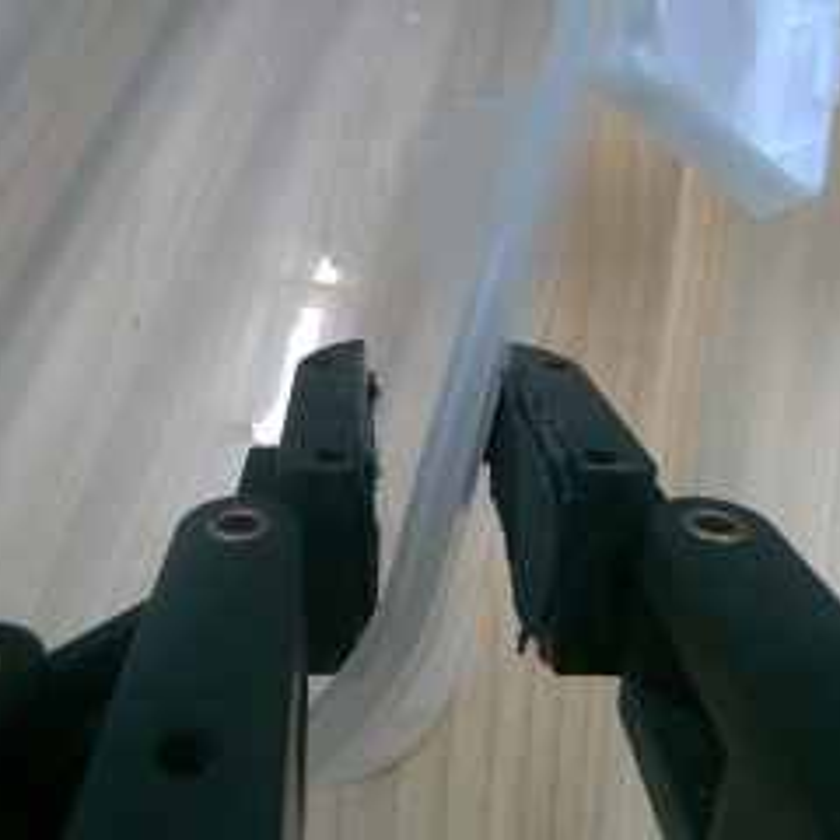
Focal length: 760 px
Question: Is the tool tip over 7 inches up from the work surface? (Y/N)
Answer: N

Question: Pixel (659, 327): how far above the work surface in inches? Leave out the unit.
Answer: 0.0

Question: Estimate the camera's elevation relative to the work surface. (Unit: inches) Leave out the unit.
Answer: 7.0

